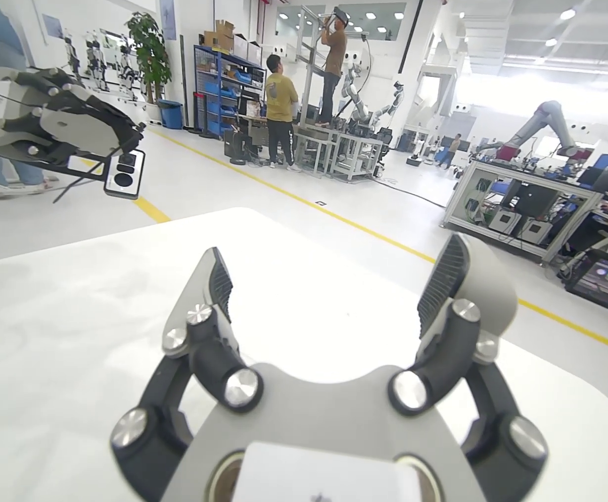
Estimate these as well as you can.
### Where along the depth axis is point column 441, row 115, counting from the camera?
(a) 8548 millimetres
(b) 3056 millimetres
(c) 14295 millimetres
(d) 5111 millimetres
d

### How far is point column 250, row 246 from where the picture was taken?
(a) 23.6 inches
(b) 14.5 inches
a

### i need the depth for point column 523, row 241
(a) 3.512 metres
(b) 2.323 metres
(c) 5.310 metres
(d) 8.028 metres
b

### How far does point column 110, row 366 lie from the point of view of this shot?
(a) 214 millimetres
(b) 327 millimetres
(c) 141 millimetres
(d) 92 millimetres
b

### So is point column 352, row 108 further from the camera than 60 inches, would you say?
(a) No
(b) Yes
b

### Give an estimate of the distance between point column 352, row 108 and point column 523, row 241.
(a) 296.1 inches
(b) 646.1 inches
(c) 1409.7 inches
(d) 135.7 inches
d

